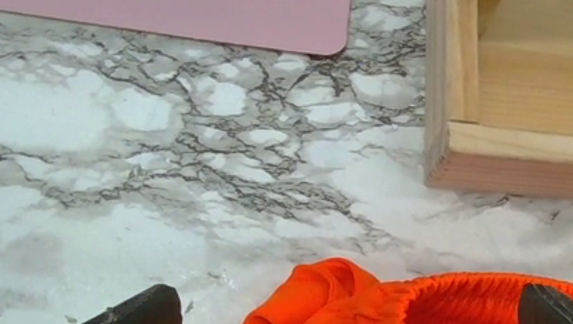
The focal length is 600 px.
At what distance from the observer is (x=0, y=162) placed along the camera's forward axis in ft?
1.08

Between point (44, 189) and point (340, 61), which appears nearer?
point (44, 189)

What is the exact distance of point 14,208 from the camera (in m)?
0.32

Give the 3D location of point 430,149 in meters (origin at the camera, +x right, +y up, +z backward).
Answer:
(0.078, 0.007, -0.319)

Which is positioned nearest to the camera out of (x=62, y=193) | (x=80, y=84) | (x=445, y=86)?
(x=445, y=86)

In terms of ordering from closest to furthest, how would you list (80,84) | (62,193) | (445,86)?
1. (445,86)
2. (62,193)
3. (80,84)

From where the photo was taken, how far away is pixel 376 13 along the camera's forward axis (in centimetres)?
37.0

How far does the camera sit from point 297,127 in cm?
34.0

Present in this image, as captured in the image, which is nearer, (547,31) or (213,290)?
(213,290)

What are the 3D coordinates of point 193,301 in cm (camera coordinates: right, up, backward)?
(-4.5, -7.0, -30.3)

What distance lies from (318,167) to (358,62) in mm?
71

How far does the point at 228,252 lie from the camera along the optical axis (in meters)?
0.31

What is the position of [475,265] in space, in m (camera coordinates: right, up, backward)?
(0.103, -0.056, -0.311)

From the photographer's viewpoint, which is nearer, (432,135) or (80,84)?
(432,135)

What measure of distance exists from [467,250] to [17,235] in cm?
23.0

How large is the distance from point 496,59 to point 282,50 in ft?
0.42

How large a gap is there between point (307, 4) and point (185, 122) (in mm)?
102

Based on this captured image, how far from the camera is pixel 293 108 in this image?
0.34m

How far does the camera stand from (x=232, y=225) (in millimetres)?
318

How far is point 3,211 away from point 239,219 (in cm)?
11.5

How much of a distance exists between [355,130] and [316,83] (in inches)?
1.41

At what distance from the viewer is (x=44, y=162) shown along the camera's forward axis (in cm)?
33.1

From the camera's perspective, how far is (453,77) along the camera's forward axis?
29.4 cm
